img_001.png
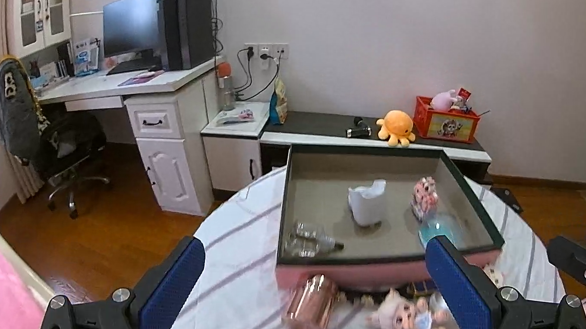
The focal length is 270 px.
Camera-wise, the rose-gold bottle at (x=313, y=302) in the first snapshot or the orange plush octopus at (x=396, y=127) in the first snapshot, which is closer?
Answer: The rose-gold bottle
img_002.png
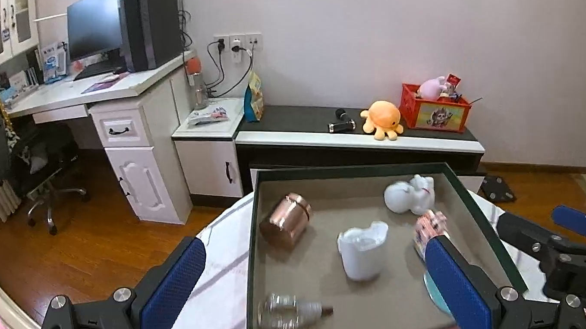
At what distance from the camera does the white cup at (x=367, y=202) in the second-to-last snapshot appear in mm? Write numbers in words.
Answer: Three hundred forty-two millimetres
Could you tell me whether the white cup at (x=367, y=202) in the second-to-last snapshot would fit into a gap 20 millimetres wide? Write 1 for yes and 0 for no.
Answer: 0
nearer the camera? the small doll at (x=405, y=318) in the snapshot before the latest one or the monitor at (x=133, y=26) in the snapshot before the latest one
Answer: The small doll
